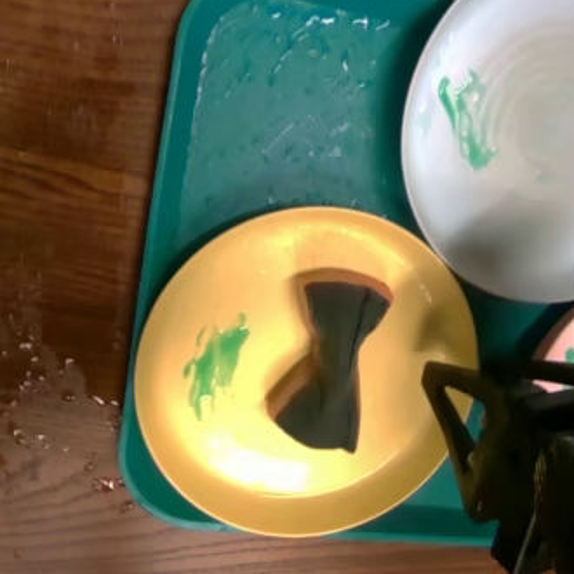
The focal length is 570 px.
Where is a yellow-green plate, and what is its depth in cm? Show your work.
Location: (223, 340)
Edges: (248, 529), (356, 211)
Apparent span = √((356 − 248)² + (529 − 211)²) = 336 px
Physical span ≈ 18.6 cm
Distance = focal length × physical span / apparent span = 570 × 18.6 / 336 = 31.6 cm
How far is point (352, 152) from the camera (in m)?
0.303
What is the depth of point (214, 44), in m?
0.282
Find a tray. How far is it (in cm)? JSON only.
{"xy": [301, 40], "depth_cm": 28.8}
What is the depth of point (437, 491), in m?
0.354
